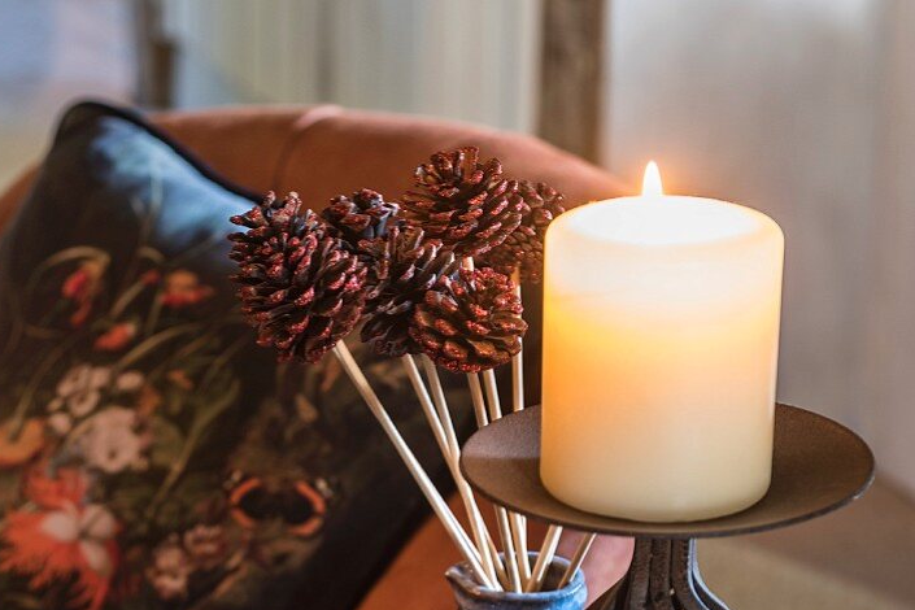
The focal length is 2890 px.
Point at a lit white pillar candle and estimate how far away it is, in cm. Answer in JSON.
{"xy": [659, 356], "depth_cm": 85.7}
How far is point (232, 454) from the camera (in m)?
1.299
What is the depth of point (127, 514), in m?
1.319
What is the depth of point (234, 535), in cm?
128.2
